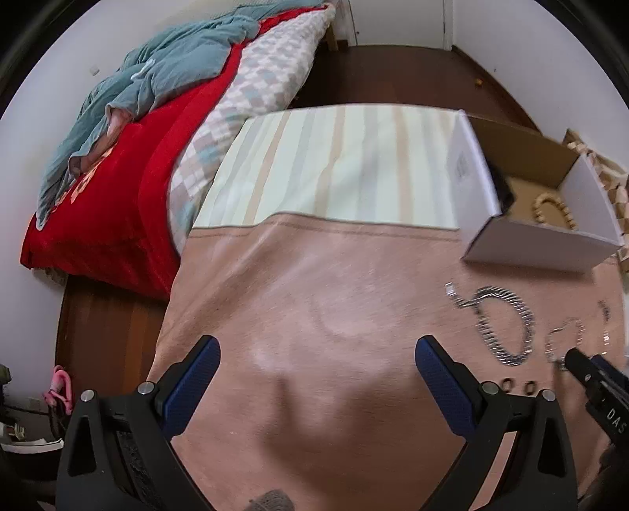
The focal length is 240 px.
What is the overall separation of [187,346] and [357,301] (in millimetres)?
161

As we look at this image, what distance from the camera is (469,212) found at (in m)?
0.16

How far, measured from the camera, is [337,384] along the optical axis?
6.54 inches

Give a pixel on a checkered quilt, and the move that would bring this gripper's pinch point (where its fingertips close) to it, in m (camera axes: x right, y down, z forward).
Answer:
(260, 83), offset (-0.110, -0.398, 0.234)

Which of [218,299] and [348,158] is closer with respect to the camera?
[218,299]

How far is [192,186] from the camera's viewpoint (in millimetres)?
263

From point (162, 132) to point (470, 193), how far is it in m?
0.41

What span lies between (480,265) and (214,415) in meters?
0.27

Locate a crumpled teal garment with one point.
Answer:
(165,75)

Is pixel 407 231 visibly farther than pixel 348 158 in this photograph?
No

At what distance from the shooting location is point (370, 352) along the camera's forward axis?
171 millimetres

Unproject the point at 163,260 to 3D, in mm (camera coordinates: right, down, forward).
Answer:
(-216, -10, 293)

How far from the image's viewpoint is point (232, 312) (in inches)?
7.94

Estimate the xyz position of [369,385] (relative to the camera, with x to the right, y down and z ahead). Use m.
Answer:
(0.040, 0.088, 0.161)

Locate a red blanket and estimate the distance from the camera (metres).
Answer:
[118, 189], 0.256 metres

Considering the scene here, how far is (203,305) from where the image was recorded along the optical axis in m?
0.20

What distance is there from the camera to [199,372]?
0.09 metres

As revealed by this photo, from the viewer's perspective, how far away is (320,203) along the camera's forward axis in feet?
0.72

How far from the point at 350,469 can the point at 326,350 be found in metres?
0.10

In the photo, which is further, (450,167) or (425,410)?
(450,167)
